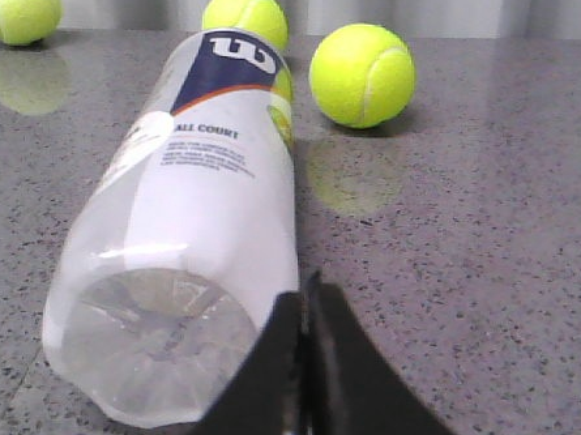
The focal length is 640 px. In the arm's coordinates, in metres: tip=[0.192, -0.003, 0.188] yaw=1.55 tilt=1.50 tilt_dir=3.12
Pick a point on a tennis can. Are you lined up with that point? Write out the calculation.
Tennis can: at (187, 216)
Going straight down, the gripper lands: below the image
Gap right in the image ≈ -0.034 m
Gap up in the image ≈ 0.066 m
Image right, in the arm's axes = (cos(yaw), sin(yaw)) = (cos(1.55), sin(1.55)) = (0.021, 1.000)
Image up, in the arm's axes = (-sin(yaw), cos(yaw)) = (-1.000, 0.021)
Move = gap right × image right + gap up × image up = -0.034 × (0.021, 1.000) + 0.066 × (-1.000, 0.021) = (-0.067, -0.033) m
Goal = tip + move = (0.192, -0.003) + (-0.067, -0.033) = (0.125, -0.036) m
Distance to move = √((-0.067)² + (-0.033)²) = 0.075 m
Lined up (within 0.02 m)? 0.075 ≥ 0.02, so no
